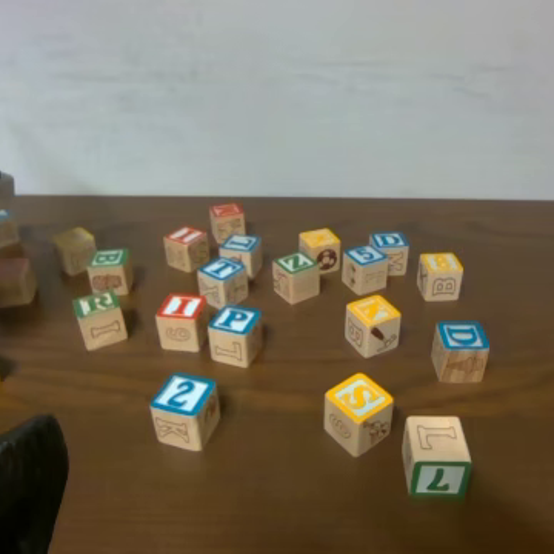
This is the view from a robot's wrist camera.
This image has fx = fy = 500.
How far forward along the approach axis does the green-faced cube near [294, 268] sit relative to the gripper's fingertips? Roughly 0.306 meters
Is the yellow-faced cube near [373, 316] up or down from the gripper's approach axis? Down
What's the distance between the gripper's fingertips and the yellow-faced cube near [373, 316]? Roughly 0.261 meters
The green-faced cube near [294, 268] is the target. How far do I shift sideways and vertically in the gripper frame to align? 0.016 meters to the left; 0.096 meters down
